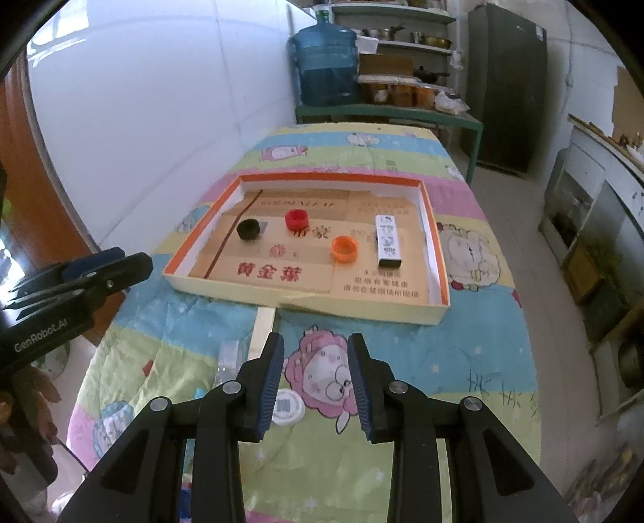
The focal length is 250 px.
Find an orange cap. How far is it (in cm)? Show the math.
Position in the image: (344, 250)
Endpoints: (331, 250), (358, 250)
Span in pixels = 358 - 331 = 27 px
True span ≈ 3.1 cm
Depth = focal length * true span / span in pixels = 250 * 3.1 / 27 = 28.7 cm
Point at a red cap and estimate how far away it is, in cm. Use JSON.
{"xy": [297, 220], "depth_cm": 30.6}
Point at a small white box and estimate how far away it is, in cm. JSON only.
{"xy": [387, 240], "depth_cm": 27.2}
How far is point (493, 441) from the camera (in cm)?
4.4
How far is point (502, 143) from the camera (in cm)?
137.0
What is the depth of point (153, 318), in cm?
24.5
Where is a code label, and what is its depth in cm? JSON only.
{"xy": [287, 406], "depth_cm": 16.9}
